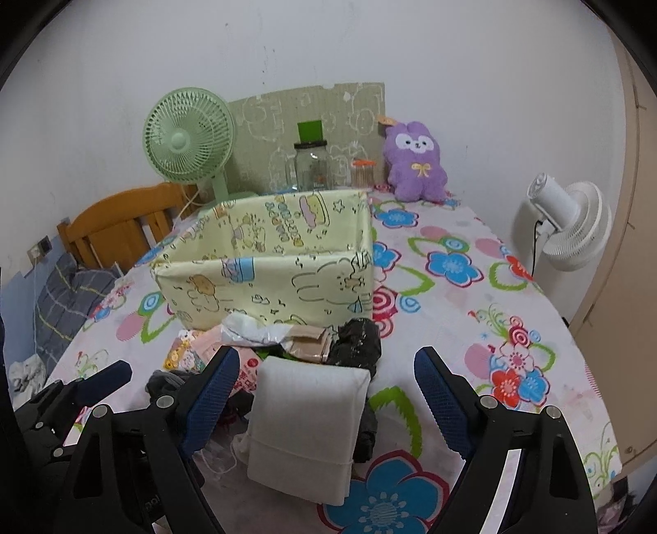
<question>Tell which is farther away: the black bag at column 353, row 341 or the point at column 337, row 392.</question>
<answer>black bag at column 353, row 341</answer>
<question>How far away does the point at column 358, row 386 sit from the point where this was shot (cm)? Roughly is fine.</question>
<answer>13</answer>
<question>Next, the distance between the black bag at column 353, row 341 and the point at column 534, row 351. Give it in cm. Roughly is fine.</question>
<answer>19</answer>
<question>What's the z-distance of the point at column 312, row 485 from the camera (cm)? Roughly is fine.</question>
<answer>11</answer>
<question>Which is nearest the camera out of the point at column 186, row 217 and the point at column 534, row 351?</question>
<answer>point at column 534, row 351</answer>
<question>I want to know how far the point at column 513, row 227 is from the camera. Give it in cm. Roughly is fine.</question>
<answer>65</answer>
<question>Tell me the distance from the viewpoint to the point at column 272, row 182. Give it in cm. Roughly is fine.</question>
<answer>64</answer>
